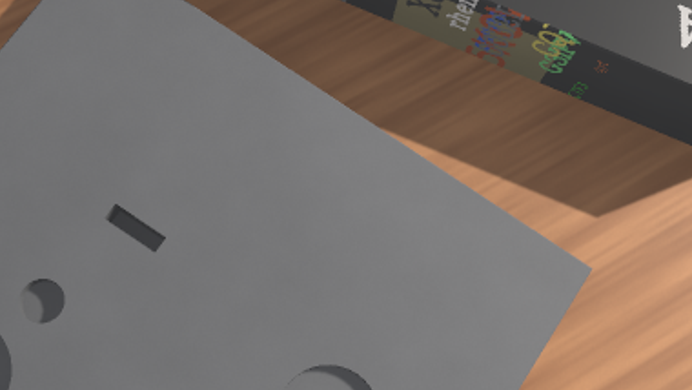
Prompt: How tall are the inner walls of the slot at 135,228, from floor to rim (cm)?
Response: 1.0 centimetres

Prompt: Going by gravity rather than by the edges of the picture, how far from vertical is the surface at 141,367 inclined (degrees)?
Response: 90°

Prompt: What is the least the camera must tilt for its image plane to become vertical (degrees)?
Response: 75°

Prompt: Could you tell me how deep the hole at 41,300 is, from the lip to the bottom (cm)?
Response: 0.5 centimetres

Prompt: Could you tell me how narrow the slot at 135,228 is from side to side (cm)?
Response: 0.6 centimetres

